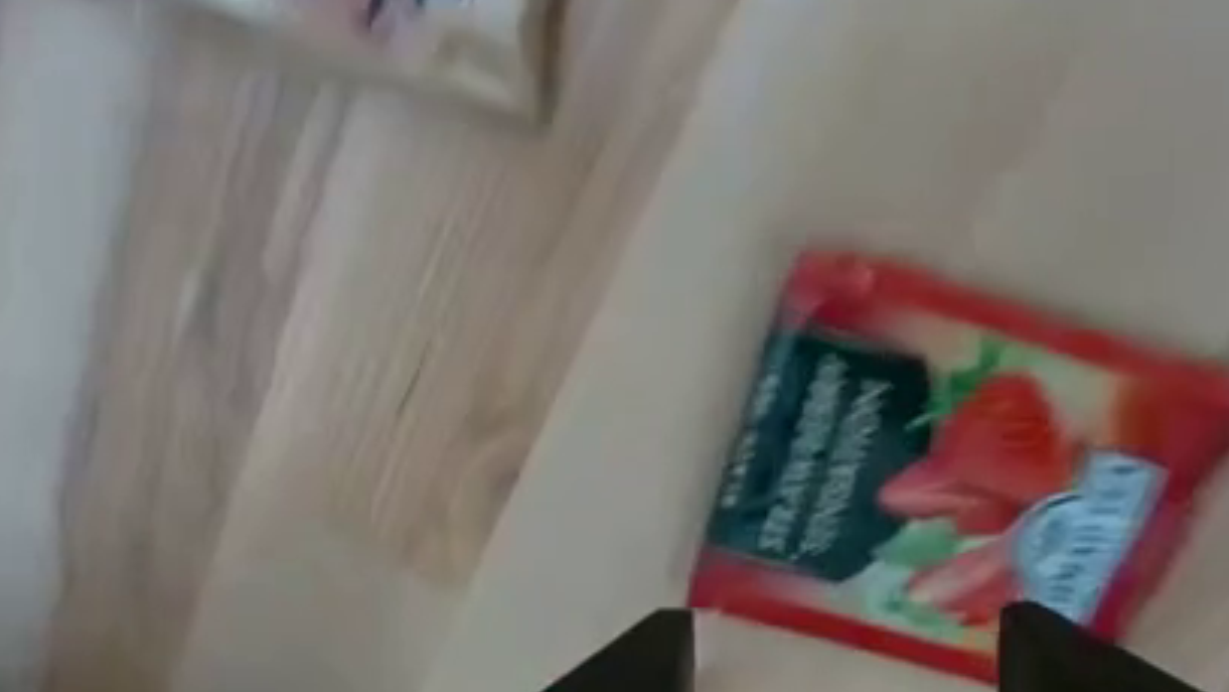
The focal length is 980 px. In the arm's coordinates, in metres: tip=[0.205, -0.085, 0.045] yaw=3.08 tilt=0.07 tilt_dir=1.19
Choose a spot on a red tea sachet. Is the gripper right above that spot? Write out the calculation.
Red tea sachet: pixel (964, 472)
Spot straight below the gripper: (834, 463)
Gap right in the picture ≈ 0.021 m
Gap up in the picture ≈ -0.002 m
Picture right, in the arm's axes = (cos(yaw), sin(yaw)) = (cos(3.08), sin(3.08)) = (-0.998, 0.062)
Picture up, in the arm's axes = (-sin(yaw), cos(yaw)) = (-0.062, -0.998)
Move = gap right × picture right + gap up × picture up = 0.021 × (-0.998, 0.062) + (-0.002) × (-0.062, -0.998) = (-0.021, 0.003) m
New position = tip + move = (0.205, -0.085) + (-0.021, 0.003) = (0.184, -0.082) m
Distance to move = √((-0.021)² + 0.003²) = 0.021 m
Lined up (within 0.02 m)? 0.021 ≥ 0.02, so no
